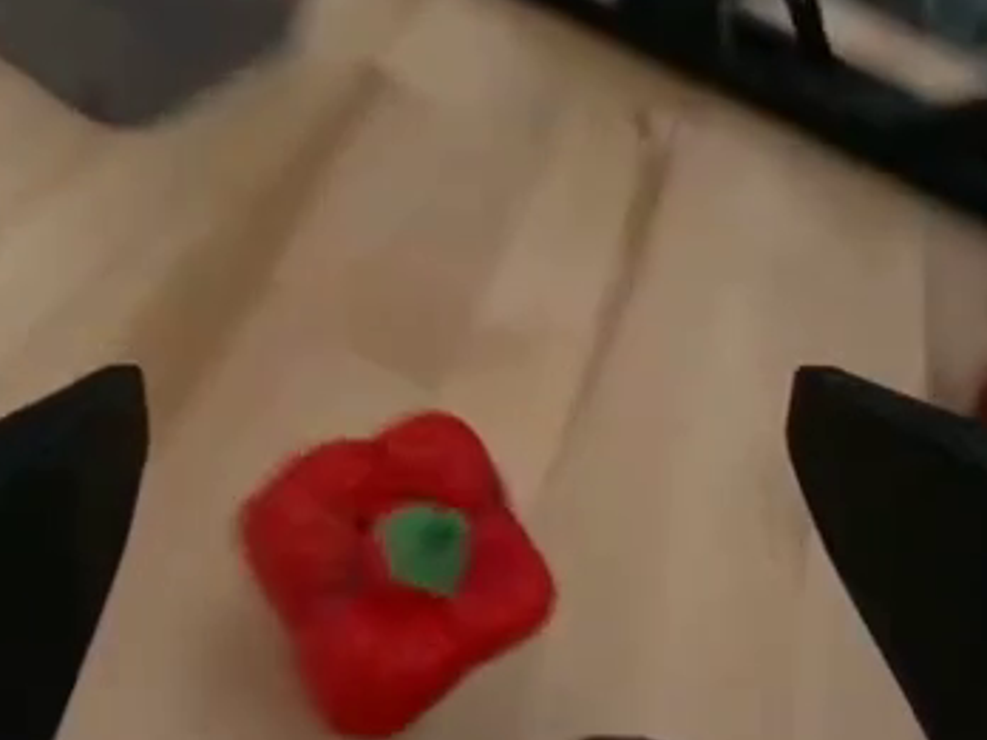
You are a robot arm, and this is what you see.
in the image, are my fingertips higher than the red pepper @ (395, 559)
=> Yes
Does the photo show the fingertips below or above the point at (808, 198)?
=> Below
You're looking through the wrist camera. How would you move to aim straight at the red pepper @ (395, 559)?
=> Left by 1.1 cm and down by 7.2 cm
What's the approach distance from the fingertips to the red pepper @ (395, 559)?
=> 6.5 cm
